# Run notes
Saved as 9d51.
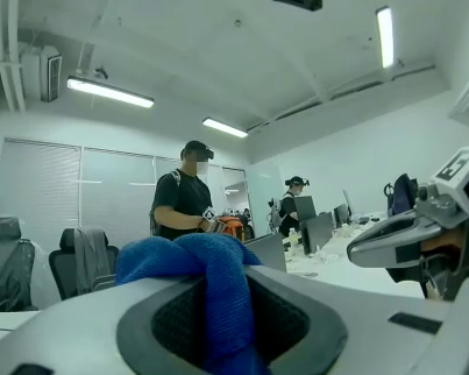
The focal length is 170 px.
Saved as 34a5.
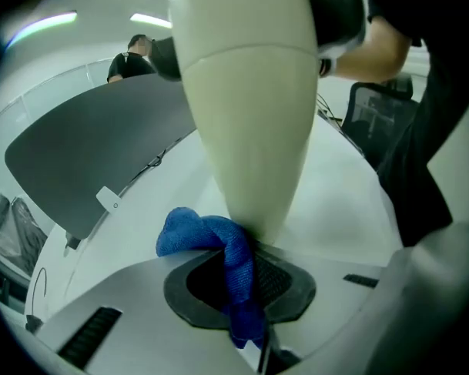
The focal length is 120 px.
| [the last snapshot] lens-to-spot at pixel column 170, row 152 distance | 0.37 m |
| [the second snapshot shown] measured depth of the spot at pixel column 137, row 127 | 0.25 m |
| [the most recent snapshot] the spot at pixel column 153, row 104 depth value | 0.27 m |
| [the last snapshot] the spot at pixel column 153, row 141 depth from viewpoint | 0.31 m |
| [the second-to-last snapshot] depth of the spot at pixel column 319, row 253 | 1.10 m |
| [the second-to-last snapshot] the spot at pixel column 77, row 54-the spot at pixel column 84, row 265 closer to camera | The spot at pixel column 84, row 265 |
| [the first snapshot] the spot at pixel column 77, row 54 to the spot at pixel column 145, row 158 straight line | 1.93 m |
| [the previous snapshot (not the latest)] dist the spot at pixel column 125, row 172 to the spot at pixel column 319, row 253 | 2.67 m |
